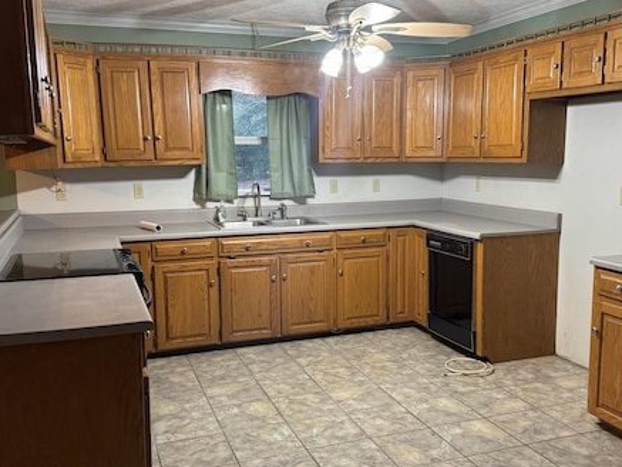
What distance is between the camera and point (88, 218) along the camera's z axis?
4588mm

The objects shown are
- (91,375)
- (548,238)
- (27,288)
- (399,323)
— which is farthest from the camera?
(399,323)

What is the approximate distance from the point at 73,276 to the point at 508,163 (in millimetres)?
2932

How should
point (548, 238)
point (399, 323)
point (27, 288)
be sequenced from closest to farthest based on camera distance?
point (27, 288)
point (548, 238)
point (399, 323)

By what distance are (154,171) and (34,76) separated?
257cm

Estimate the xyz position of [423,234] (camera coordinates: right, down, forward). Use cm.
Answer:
(86, 1, 470)

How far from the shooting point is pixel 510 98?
4.11 metres

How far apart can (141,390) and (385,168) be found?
3626 millimetres

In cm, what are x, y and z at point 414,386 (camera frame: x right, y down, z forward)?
(64, 94, 375)

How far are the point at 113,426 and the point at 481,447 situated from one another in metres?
1.77

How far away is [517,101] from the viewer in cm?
404

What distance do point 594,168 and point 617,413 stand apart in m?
1.59

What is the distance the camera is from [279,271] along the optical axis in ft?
14.9

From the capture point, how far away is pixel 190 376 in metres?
4.00

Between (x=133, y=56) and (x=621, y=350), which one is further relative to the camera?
(x=133, y=56)

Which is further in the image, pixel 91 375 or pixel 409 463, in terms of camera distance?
pixel 409 463

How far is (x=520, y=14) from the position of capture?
14.2ft

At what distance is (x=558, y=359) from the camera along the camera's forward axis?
165 inches

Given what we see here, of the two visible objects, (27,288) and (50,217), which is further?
(50,217)

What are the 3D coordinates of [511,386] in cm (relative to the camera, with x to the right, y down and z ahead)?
(122, 93, 371)

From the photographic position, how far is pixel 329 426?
3224 millimetres

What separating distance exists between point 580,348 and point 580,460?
4.63 ft

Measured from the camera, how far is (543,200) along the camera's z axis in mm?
4300
